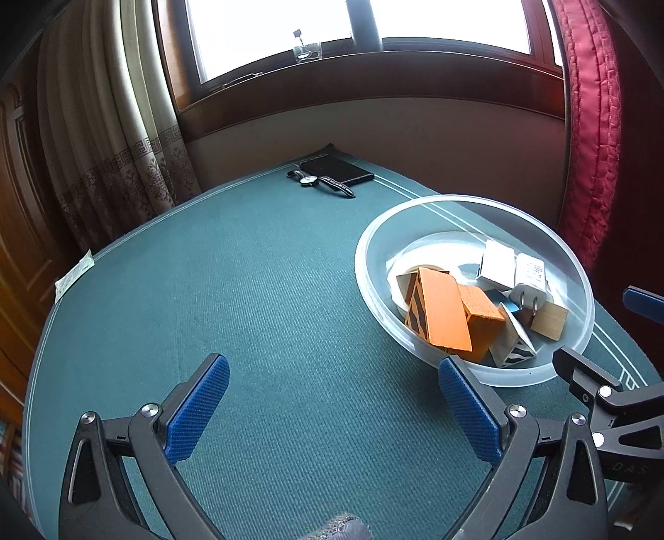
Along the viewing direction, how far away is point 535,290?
148 millimetres
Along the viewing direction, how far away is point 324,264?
261 millimetres
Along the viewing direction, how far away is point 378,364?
174 millimetres
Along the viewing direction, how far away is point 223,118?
547 millimetres
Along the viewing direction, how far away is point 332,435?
140 millimetres
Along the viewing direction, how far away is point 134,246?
388 millimetres
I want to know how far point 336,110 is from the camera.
497 millimetres
